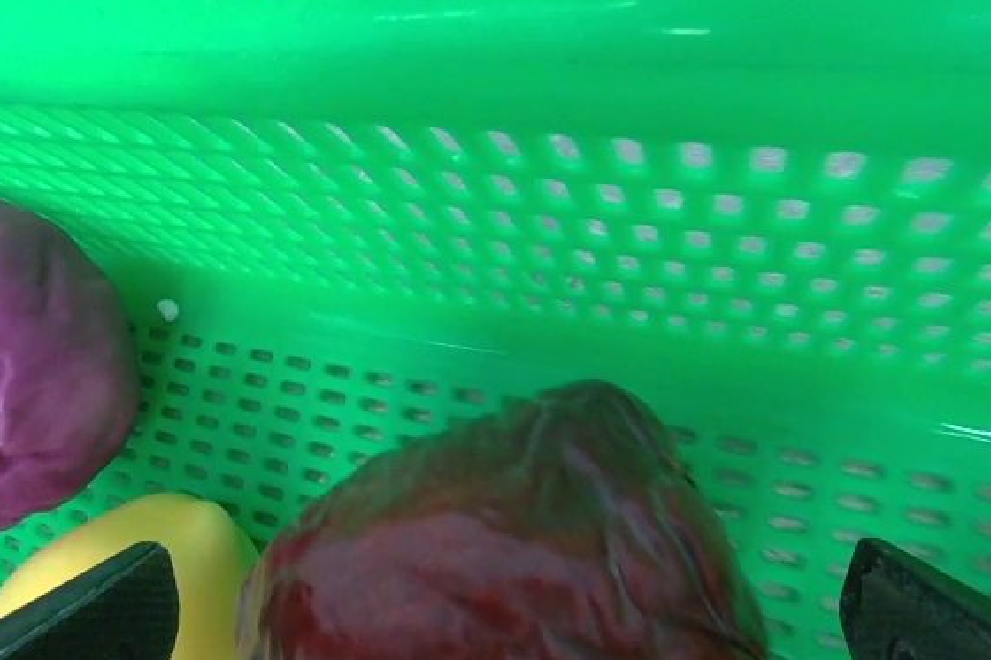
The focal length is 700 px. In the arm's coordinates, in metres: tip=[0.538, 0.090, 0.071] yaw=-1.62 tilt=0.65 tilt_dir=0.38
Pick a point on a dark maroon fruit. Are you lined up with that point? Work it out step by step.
Dark maroon fruit: at (505, 591)
Spot straight below the gripper: (508, 579)
Gap right in the image ≈ 0.003 m
Gap up in the image ≈ 0.001 m
Image right, in the arm's axes = (cos(yaw), sin(yaw)) = (cos(-1.62), sin(-1.62)) = (-0.049, -0.999)
Image up, in the arm's axes = (-sin(yaw), cos(yaw)) = (0.999, -0.049)
Move = gap right * image right + gap up * image up = 0.003 * (-0.049, -0.999) + 0.001 * (0.999, -0.049) = (0.001, -0.003) m
New position = tip + move = (0.538, 0.090) + (0.001, -0.003) = (0.539, 0.087) m
Length of the move = sqrt(0.001^2 + (-0.003)^2) = 0.003 m
Lined up (within 0.02 m)? 0.003 < 0.02, so yes
